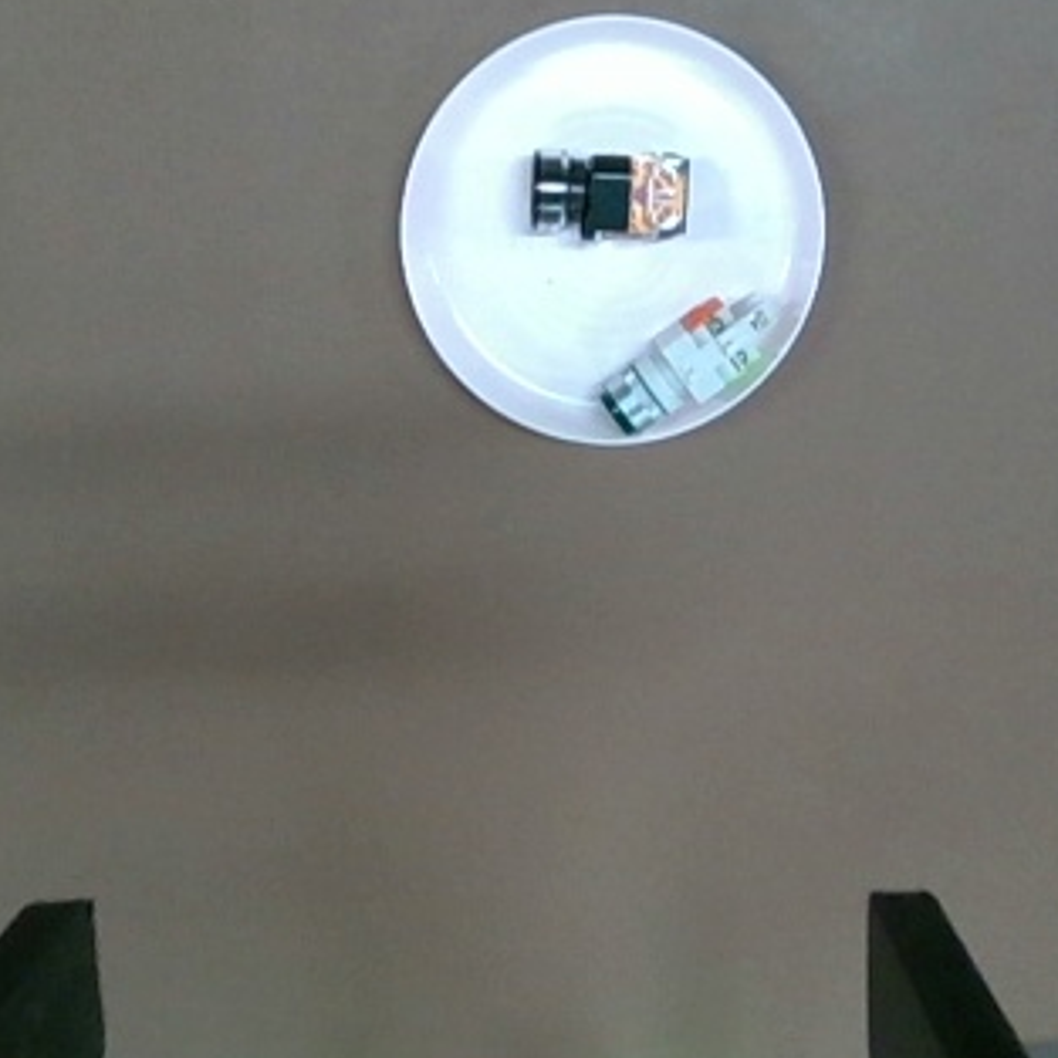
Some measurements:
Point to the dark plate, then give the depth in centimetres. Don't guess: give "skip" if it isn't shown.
skip

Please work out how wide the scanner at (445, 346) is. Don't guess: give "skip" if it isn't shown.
skip

